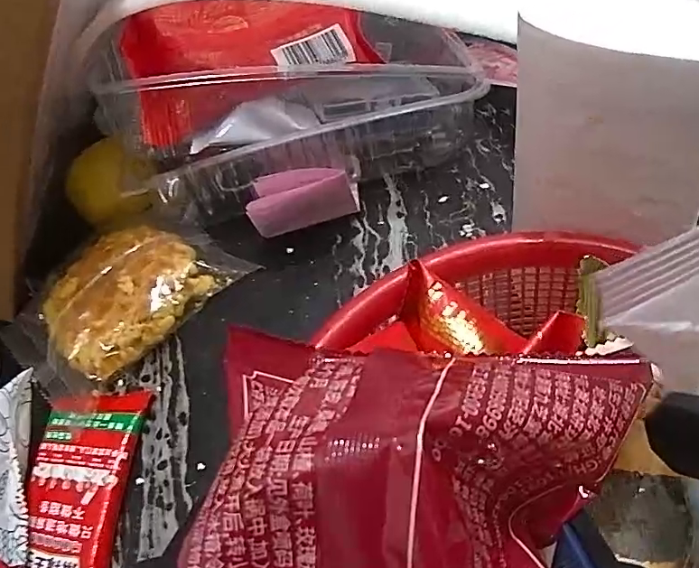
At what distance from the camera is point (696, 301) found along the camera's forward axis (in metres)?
0.089

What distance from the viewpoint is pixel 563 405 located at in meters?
0.096

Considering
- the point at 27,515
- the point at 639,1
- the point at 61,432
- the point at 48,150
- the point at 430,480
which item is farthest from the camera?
the point at 48,150

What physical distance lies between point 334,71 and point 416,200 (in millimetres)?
81

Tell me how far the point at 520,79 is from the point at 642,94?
0.041 metres

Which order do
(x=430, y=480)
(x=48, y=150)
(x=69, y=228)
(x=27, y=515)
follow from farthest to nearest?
(x=69, y=228) > (x=48, y=150) > (x=27, y=515) > (x=430, y=480)

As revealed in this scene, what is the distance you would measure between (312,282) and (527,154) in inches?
4.85

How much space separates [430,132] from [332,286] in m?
0.100

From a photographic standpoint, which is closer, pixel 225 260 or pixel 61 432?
pixel 61 432

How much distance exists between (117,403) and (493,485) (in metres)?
0.196

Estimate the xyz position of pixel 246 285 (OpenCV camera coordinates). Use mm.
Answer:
(-51, 0, 271)

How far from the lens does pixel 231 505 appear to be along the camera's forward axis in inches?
3.33

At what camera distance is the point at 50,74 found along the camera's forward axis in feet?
0.681

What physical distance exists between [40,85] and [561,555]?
0.246 m

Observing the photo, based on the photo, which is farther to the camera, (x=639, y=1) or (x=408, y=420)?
(x=639, y=1)

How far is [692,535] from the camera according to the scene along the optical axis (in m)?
0.093

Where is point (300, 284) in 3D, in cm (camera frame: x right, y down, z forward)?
(-2.4, 0.0, 26.6)

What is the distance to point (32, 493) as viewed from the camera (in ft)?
0.678

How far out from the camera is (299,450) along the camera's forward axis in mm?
90

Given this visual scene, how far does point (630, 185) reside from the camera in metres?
0.161

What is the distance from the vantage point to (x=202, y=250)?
0.276 meters

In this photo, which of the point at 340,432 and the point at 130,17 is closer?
the point at 340,432

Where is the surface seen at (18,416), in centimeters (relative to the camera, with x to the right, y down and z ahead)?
(-15.2, 5.4, 21.5)
